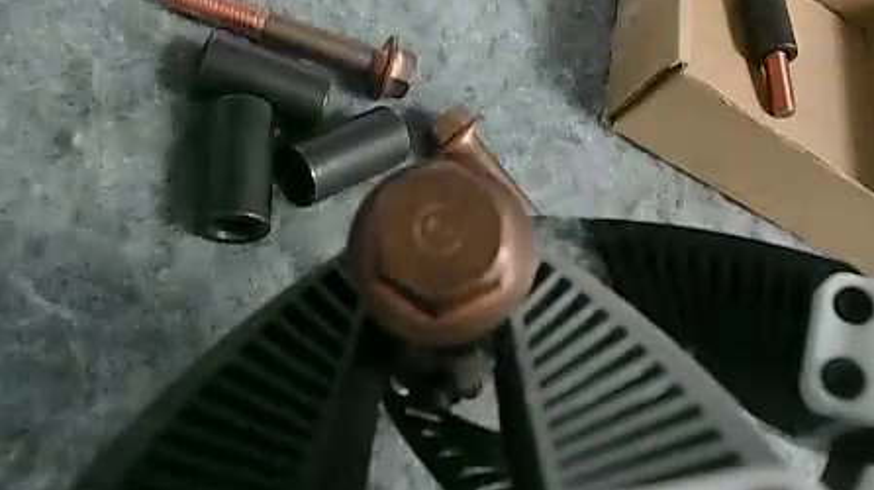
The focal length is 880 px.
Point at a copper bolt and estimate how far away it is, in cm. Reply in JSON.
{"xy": [383, 67], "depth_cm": 23.9}
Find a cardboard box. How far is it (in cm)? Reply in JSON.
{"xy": [867, 18], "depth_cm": 40.4}
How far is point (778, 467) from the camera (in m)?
0.08
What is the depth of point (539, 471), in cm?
8.2
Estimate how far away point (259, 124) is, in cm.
21.2
